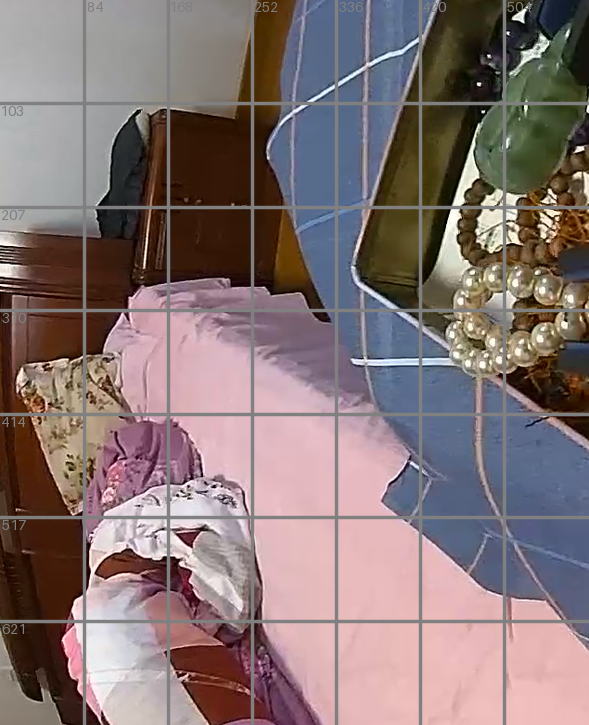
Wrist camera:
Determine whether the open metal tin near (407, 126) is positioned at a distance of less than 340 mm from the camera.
Yes
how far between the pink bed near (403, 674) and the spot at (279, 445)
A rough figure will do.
362 mm
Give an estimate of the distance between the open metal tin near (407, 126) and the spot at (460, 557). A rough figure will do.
354 mm
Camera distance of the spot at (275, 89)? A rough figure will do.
1920 mm
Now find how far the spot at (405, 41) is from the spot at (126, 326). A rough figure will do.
1554 mm
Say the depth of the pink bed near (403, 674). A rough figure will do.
539 mm
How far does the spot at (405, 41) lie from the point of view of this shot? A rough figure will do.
289 mm
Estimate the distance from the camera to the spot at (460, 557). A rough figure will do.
444 mm
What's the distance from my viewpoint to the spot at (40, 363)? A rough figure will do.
1724 mm
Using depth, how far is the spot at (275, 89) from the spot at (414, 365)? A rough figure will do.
1922 mm
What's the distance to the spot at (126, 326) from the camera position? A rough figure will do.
1726 mm
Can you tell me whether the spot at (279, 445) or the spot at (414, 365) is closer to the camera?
The spot at (414, 365)
